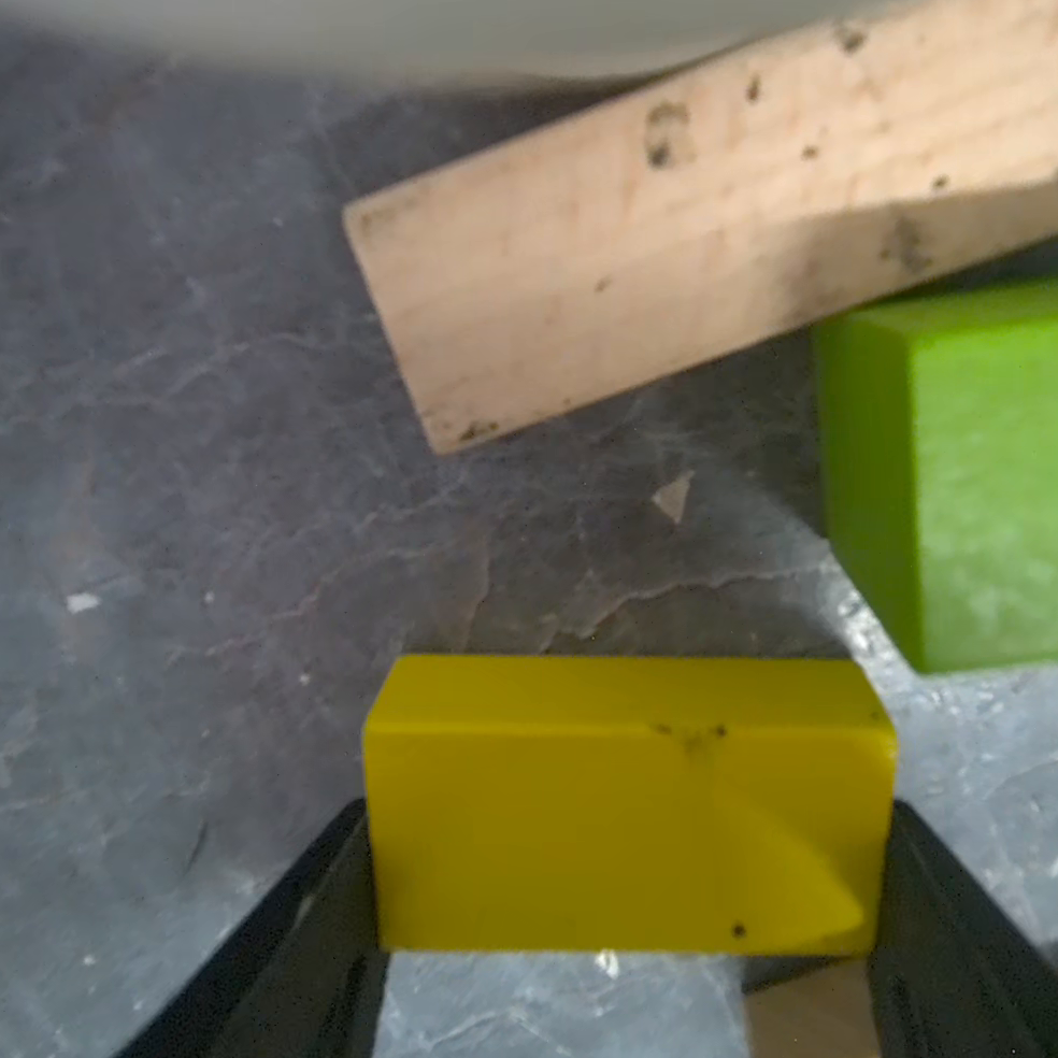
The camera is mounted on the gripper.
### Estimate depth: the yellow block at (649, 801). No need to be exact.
About 8 centimetres

